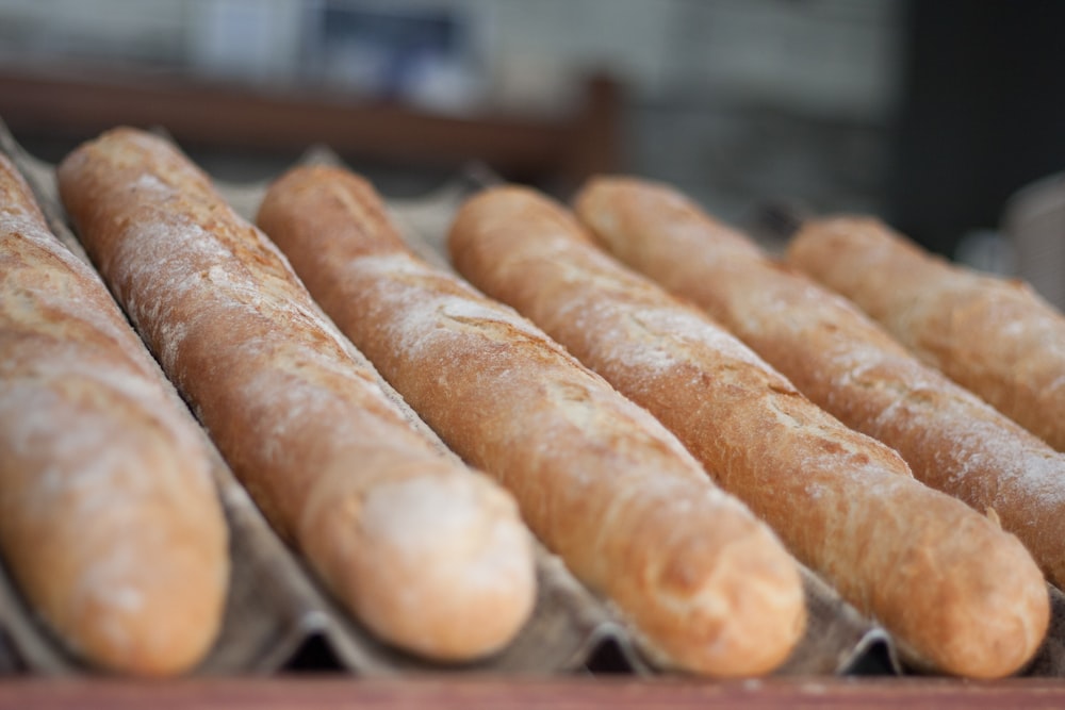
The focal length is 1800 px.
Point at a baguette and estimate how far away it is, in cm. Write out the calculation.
Position in the image: (769, 443)
Endpoints: (467, 204), (1033, 651)
Size in the image = √((1033 − 467)² + (651 − 204)²) = 721 px
True size ≈ 30.0 cm
Distance = focal length × true size / size in the image = 1800 × 30.0 / 721 = 74.9 cm
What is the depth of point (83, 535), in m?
0.58
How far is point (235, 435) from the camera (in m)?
0.69
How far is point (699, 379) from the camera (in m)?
0.79
